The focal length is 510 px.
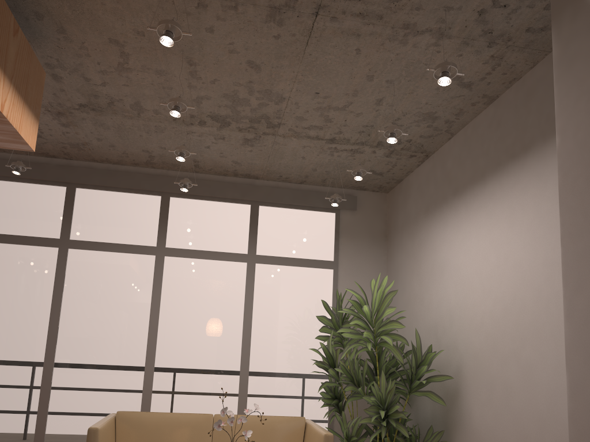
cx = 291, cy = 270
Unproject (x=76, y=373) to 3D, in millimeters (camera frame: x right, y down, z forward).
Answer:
(-2248, 1086, 5331)

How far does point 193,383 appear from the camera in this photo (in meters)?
5.51

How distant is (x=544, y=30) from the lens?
311 cm

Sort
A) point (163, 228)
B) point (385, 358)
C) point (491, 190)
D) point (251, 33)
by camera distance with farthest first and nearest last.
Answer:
1. point (163, 228)
2. point (385, 358)
3. point (491, 190)
4. point (251, 33)

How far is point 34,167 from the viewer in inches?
218

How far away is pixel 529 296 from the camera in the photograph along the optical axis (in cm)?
335

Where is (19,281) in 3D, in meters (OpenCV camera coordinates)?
(-2.87, 0.11, 5.38)

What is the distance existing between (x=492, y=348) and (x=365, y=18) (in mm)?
2431

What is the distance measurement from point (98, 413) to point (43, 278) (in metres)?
1.55

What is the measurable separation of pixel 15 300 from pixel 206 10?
12.4 ft

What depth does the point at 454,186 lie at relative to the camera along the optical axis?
452 cm

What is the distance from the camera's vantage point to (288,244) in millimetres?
5937

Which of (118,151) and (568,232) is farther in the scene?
(118,151)

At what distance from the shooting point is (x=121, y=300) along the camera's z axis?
5.52 meters

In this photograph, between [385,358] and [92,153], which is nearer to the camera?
[385,358]

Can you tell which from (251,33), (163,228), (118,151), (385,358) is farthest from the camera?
(163,228)

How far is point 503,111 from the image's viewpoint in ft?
12.6

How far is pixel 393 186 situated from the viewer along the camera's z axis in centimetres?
602

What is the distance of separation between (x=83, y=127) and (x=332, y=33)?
273cm

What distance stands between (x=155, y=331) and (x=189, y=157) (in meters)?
1.92

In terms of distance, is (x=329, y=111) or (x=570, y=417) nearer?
(x=570, y=417)

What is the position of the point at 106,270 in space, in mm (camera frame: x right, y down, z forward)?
(-2011, 5, 5545)

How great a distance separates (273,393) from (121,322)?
1.84 metres
